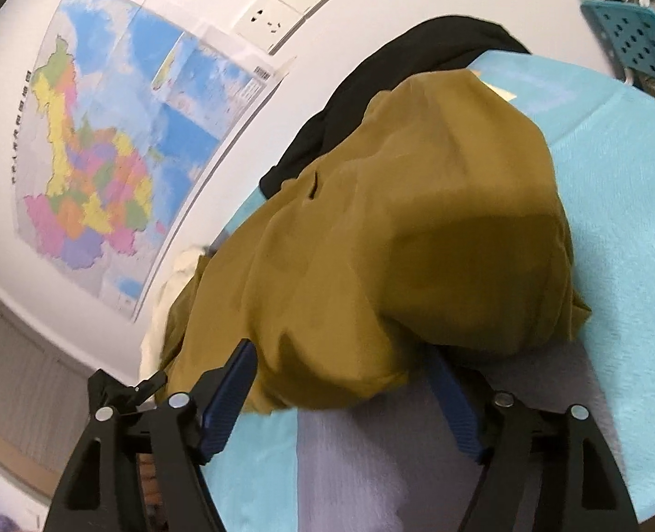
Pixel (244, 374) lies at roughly 3.9 in from the camera.
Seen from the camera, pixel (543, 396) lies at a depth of 3.0 in.
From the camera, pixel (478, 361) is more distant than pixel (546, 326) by 1.1 in.
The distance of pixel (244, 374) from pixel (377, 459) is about 3.1 in.
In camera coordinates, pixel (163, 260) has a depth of 27.7 in.
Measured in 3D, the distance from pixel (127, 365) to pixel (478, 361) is 67.0 in.
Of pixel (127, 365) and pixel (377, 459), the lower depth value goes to pixel (377, 459).
